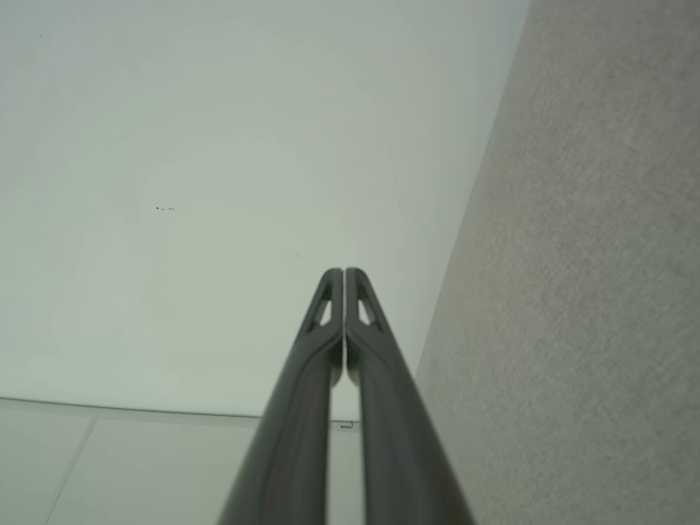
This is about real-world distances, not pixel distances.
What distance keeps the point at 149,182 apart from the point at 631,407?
72.8 centimetres

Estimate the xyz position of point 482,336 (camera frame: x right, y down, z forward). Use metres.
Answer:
(0.121, 0.068, 0.330)

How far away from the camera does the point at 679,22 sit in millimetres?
150

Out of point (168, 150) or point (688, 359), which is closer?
point (688, 359)

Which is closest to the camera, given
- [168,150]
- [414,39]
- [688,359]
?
[688,359]

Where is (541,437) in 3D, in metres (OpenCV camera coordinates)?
(0.123, 0.112, 0.229)

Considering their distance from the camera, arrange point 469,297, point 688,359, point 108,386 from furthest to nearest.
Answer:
point 108,386 → point 469,297 → point 688,359

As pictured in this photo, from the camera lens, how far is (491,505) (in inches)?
11.28

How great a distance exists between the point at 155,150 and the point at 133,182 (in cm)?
8.5

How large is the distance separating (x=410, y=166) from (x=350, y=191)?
0.11m

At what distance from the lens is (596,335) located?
19.0cm

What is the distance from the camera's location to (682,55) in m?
0.15

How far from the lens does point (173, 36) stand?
50.8cm

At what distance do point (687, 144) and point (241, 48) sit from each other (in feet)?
1.80

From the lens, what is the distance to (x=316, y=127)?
0.58 meters

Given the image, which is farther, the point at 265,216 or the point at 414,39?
the point at 265,216

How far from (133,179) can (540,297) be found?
68.8cm

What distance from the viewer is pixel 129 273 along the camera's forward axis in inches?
30.19

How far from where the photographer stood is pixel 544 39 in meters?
0.26

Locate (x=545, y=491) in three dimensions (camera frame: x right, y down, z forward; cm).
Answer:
(12.3, 14.4, 22.3)

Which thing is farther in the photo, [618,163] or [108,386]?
[108,386]

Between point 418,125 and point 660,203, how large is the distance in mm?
459

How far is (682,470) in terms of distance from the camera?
0.465ft
